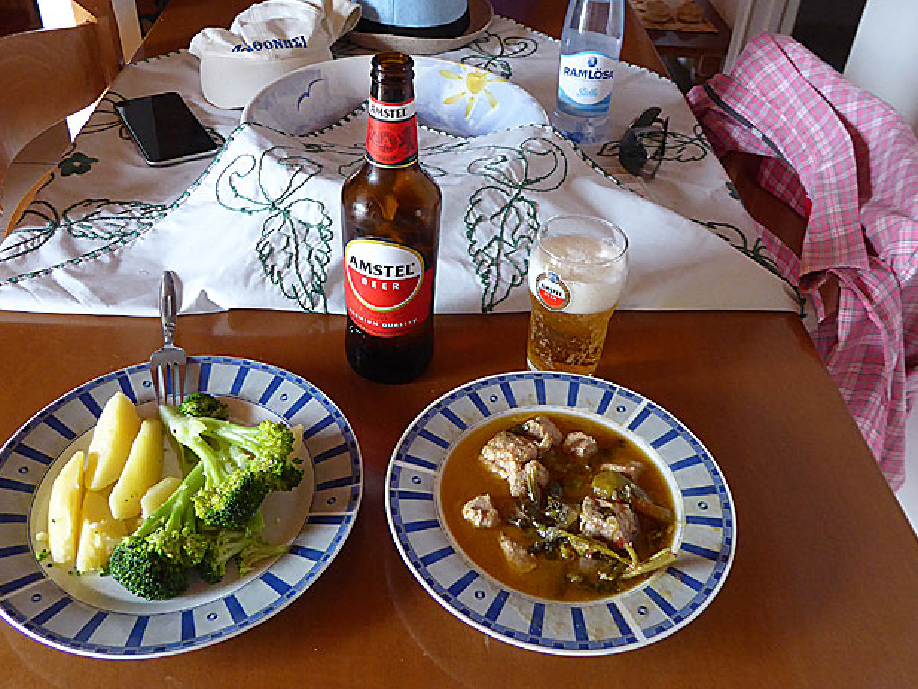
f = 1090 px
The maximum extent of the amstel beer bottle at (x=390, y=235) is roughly 231 mm.
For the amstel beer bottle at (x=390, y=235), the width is 65 mm.
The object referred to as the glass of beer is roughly 118 mm long.
